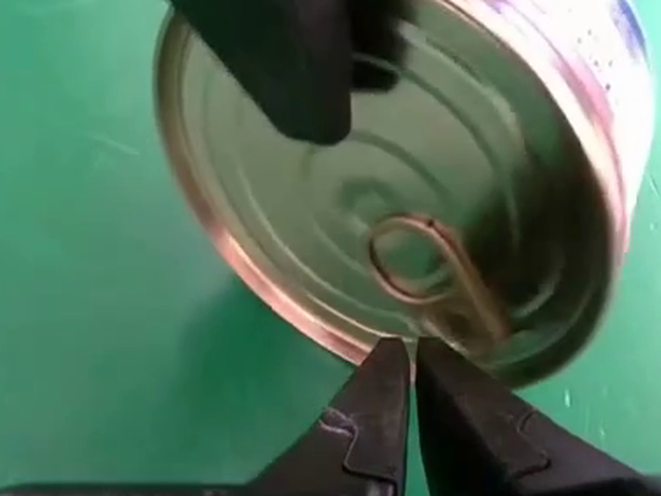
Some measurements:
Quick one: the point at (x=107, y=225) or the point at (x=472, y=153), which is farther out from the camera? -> The point at (x=107, y=225)
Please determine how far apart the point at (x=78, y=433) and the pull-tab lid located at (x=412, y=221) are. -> 0.078 meters
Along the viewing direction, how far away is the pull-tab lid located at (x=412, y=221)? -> 0.092 meters
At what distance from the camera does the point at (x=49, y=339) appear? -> 0.125 meters
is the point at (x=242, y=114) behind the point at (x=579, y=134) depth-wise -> Yes
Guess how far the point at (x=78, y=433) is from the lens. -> 0.114 meters
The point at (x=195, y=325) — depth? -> 0.130 meters
